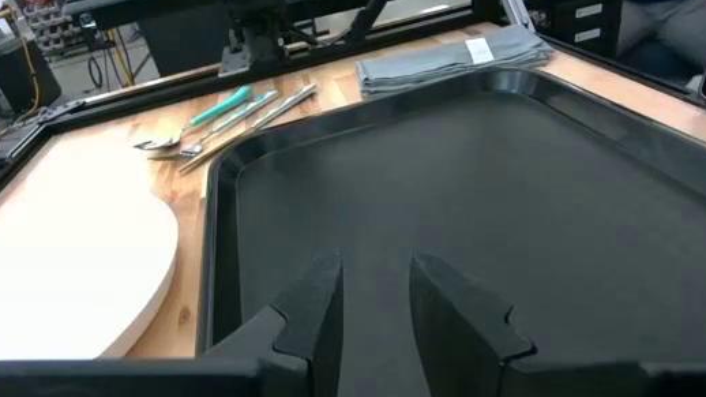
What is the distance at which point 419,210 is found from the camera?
0.370 m

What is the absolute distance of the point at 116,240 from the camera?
406 mm

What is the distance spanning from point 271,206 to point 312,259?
0.327 ft

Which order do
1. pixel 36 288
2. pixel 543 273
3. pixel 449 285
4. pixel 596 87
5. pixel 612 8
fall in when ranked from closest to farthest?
pixel 449 285
pixel 543 273
pixel 36 288
pixel 596 87
pixel 612 8

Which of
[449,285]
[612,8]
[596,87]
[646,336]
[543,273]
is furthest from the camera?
[612,8]

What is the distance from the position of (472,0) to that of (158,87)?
65.8 cm

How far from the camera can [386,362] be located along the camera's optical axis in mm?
263

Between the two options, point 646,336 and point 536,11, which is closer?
point 646,336

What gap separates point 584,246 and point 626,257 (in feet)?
0.082

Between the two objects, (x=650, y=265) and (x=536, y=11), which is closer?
(x=650, y=265)

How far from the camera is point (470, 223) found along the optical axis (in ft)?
1.135

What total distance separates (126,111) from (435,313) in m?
0.922

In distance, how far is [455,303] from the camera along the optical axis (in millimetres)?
76

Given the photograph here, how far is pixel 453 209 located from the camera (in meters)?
0.363

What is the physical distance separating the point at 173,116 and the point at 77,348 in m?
0.543

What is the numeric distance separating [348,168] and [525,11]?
48.6 cm

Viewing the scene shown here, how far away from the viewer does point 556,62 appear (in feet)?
1.829

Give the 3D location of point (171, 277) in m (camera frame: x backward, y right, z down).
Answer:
(-0.346, -0.145, 0.063)

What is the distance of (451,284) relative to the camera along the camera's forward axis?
8.5 cm

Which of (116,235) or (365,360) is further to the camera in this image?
(116,235)

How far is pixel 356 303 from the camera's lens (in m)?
0.303

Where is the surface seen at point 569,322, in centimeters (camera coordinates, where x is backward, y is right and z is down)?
(-26.2, 12.6, 7.2)

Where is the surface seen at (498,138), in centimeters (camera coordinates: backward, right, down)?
(-43.9, 14.3, -5.9)
